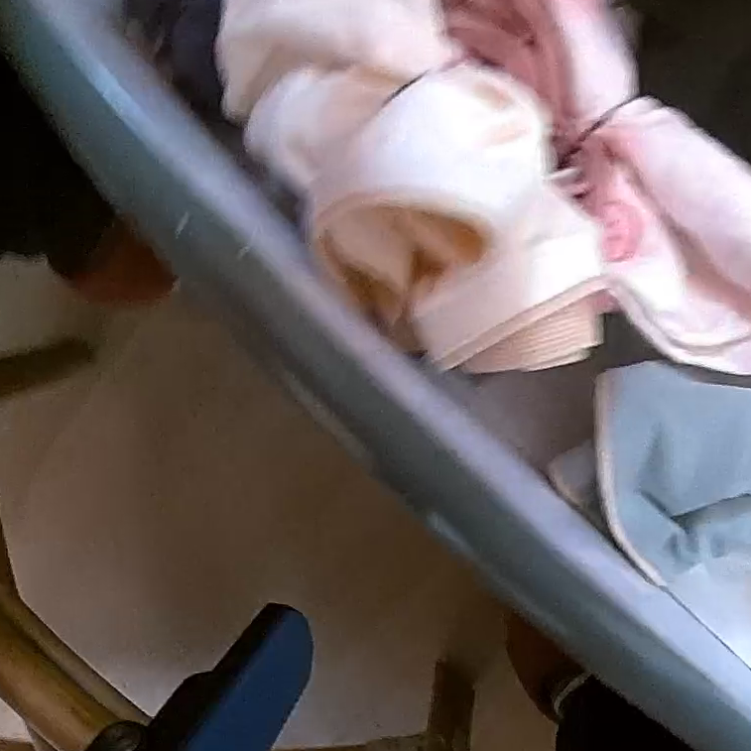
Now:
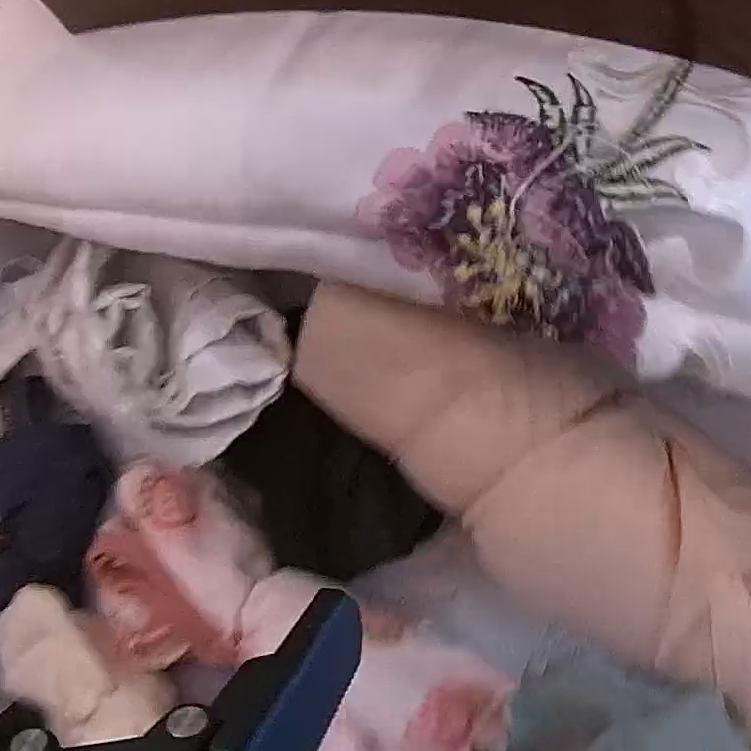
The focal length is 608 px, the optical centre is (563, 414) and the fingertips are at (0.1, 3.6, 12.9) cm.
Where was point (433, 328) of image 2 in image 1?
out of view
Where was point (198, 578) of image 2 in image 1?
[597, 57]
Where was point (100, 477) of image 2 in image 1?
out of view
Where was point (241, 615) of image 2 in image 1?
[617, 111]
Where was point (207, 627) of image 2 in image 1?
[574, 100]
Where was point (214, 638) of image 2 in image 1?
[573, 114]
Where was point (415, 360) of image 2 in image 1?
out of view
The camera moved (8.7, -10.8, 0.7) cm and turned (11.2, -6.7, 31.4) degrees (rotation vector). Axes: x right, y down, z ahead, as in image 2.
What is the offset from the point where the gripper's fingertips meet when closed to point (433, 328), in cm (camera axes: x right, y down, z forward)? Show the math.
Match in image 1: out of view, so can't triangulate
Estimated depth ≈ 13.9 cm
Right of the camera = (x - centre x) * depth / focal length = (433 - 563) * 13.9 / 608 = -3.0 cm
Down from the camera = (y - centre y) * depth / focal length = (328 - 414) * 13.9 / 608 = -2.0 cm
Offset = (right, down, depth) - fingertips = (-3.0, -2.0, 13.9) - (0.1, 3.6, 12.9) = (-3.1, -5.6, 1.0) cm
Would the fingertips close on that exact spot? no
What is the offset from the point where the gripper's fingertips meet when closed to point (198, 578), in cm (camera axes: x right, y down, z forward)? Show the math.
Match in image 1: (597, 57)
Lens distortion: too large to triangulate
Estimated depth ≈ 15.6 cm
Right of the camera ≈ -11.1 cm
Down from the camera ≈ 5.0 cm
Offset = (right, down, depth) - fingertips = (-11.1, 5.0, 15.6) - (0.1, 3.6, 12.9) = (-11.2, 1.4, 2.7) cm
Would the fingertips close on that exact spot? no
